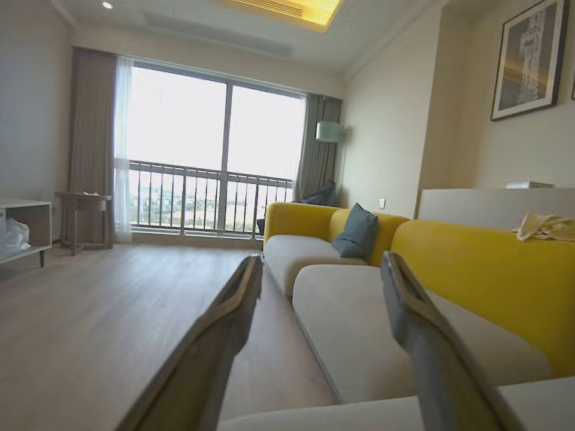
Weighing the surface at 196,22 against the surface at 483,267 for camera distance, the nearer is the surface at 483,267.
The camera sees the surface at 327,187 at a depth of 3.25 metres.
The camera is separated from the surface at 99,243 by 2.92 metres.
Between the surface at 284,179 and the surface at 391,45, the one more in the foreground is the surface at 391,45.
